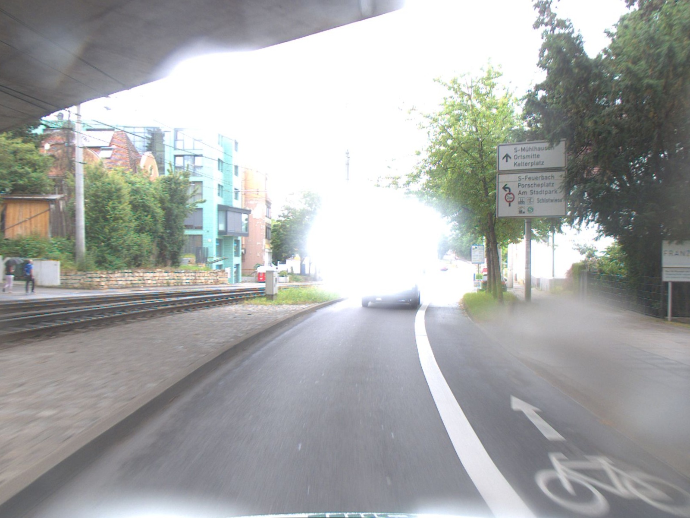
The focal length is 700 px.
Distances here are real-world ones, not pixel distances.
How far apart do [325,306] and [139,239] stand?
31.9 m

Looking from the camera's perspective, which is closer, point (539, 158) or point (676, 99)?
point (676, 99)

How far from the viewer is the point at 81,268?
4551cm

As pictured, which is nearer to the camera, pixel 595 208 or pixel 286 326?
pixel 286 326

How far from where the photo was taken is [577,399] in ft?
25.7

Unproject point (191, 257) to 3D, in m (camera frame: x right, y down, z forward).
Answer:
(-16.53, -0.16, 74.54)

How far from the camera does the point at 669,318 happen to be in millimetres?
18470

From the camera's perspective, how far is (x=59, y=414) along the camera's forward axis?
6034 mm

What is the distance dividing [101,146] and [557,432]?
6623 centimetres

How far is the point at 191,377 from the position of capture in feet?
27.1

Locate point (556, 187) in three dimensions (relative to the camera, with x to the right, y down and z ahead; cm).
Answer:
(606, -194, 2007)

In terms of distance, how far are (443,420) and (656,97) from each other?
13.6m

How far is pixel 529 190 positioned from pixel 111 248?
116ft

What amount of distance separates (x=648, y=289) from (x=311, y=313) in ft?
32.0

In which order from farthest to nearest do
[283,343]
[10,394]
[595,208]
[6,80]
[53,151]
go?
[53,151], [6,80], [595,208], [283,343], [10,394]

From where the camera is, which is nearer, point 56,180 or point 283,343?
point 283,343

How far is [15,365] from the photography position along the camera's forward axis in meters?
8.94

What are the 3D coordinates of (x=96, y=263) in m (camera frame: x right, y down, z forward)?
(-16.96, 0.28, 47.03)

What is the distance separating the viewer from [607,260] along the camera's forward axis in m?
26.2

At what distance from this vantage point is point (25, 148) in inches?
2004

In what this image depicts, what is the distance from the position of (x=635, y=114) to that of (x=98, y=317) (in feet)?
50.9

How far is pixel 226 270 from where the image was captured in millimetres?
70603

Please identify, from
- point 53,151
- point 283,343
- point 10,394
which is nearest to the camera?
point 10,394
